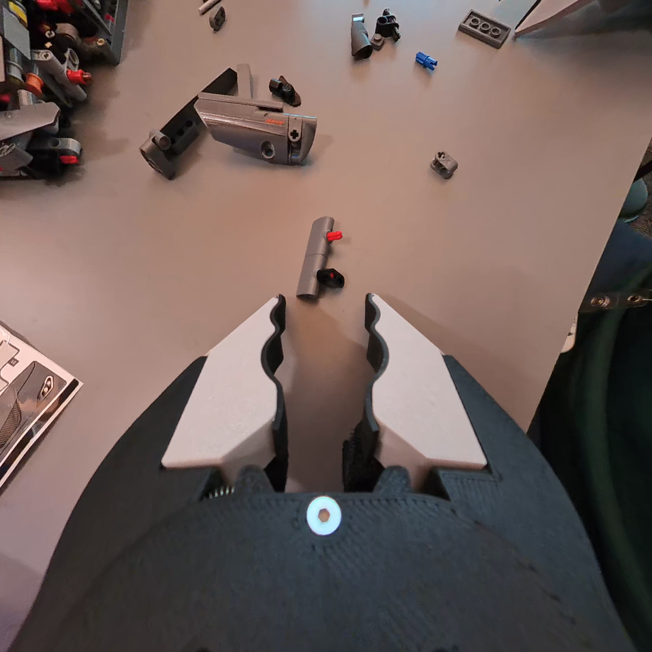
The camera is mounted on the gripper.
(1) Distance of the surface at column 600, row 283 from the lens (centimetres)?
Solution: 16.8cm
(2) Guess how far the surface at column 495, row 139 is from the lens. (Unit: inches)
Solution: 6.9in
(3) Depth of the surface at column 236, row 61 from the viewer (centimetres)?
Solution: 19.1cm
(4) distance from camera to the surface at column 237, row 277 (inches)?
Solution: 6.4in
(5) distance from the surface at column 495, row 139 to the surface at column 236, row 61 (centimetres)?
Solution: 18.4cm
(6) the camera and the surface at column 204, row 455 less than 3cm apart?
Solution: No
